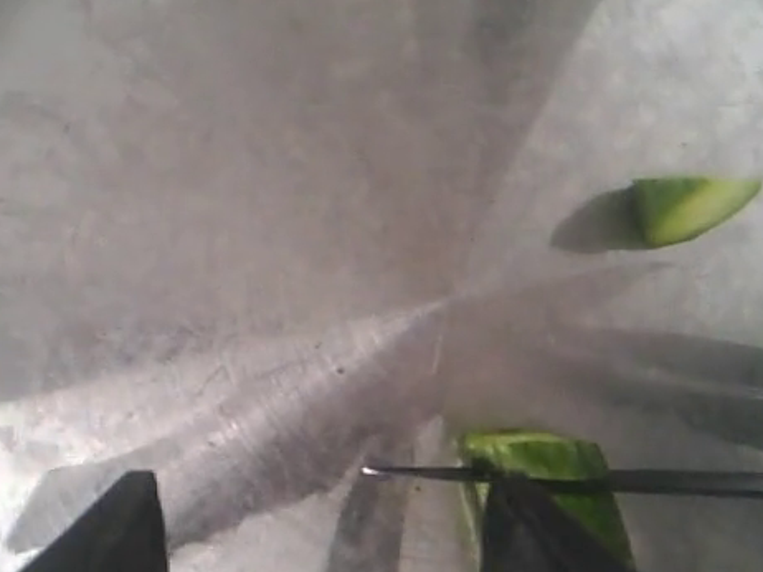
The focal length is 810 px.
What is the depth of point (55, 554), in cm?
9.1
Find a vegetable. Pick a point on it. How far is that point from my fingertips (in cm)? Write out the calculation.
Where the fingertips would meet: pixel (327, 530), depth ≈ 12.0 cm
Vegetable: pixel (679, 209), depth ≈ 16.5 cm
Forward = object depth − fingertip depth = 16.5 − 12.0 = 4.5 cm
Right of the fingertips ≈ 7.2 cm
Down from the fingertips ≈ -5.3 cm
Straight-line distance = √(forward² + right² + down²) = √(4.5² + 7.2² + (-5.3)²) = 10.0 cm
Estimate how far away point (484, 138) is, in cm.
17.1
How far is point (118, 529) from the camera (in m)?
0.096
